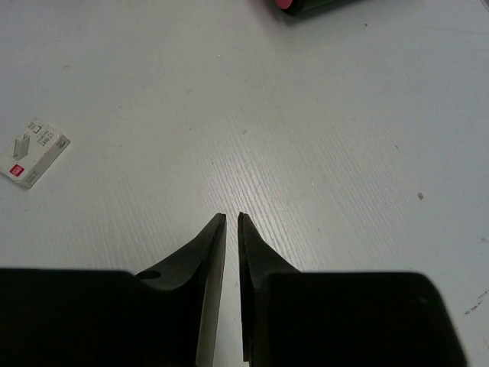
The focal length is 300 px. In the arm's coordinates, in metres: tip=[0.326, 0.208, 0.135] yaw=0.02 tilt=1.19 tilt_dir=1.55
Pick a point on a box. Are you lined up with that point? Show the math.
Box: pixel (36, 148)
Spot straight below the gripper: (221, 247)
Offset right in the image ≈ -0.161 m
Offset up in the image ≈ 0.077 m
Image right, in the arm's axes = (cos(yaw), sin(yaw)) = (cos(0.02), sin(0.02)) = (1.000, 0.020)
Image up, in the arm's axes = (-sin(yaw), cos(yaw)) = (-0.020, 1.000)
Move = offset right × image right + offset up × image up = -0.161 × (1.000, 0.020) + 0.077 × (-0.020, 1.000) = (-0.163, 0.074) m
Target = tip + move = (0.326, 0.208) + (-0.163, 0.074) = (0.163, 0.282) m
Length of the move = √((-0.163)² + 0.074²) = 0.179 m
Lined up (within 0.02 m)? 0.179 ≥ 0.02, so no
